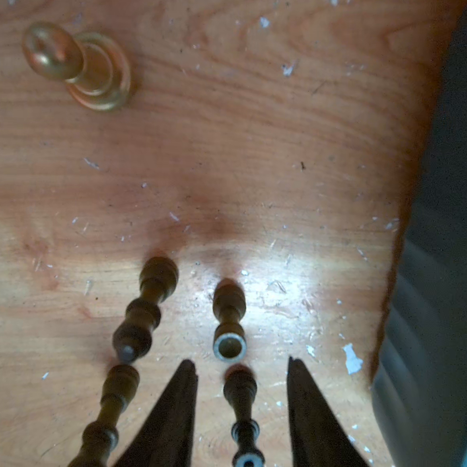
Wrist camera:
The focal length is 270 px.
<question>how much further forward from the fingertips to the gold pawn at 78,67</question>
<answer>Roughly 2.5 cm ahead of the tips.</answer>
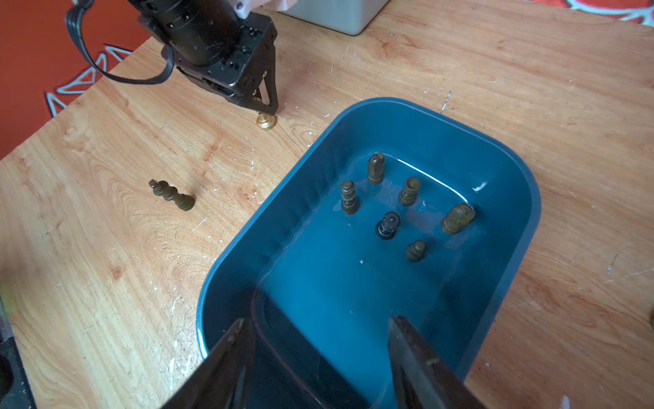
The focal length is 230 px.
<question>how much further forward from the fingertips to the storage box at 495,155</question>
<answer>Roughly 11.3 cm ahead of the tips.</answer>
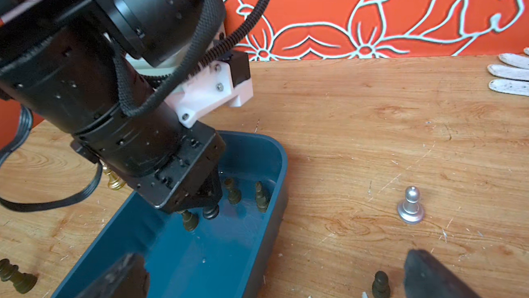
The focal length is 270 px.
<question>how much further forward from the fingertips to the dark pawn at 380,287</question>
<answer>Roughly 8.2 cm ahead of the tips.</answer>
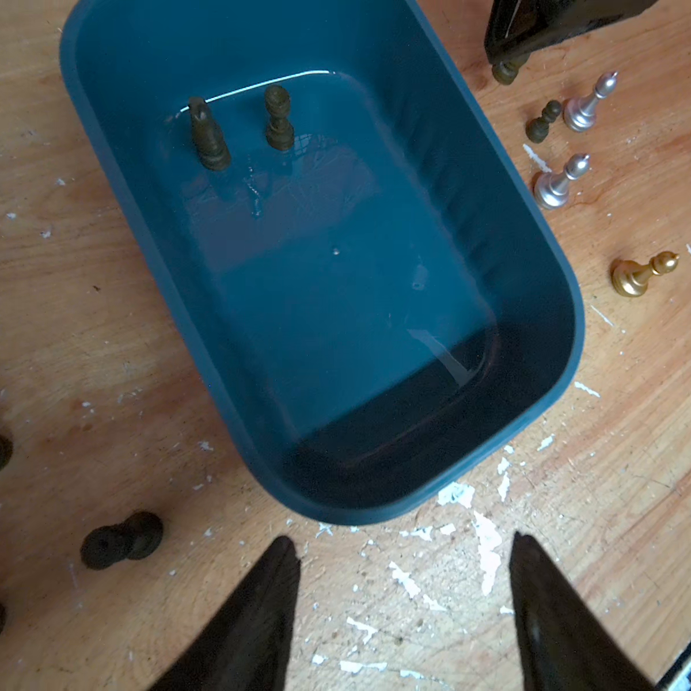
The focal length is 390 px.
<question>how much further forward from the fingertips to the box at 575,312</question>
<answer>Roughly 10.1 cm ahead of the tips.</answer>
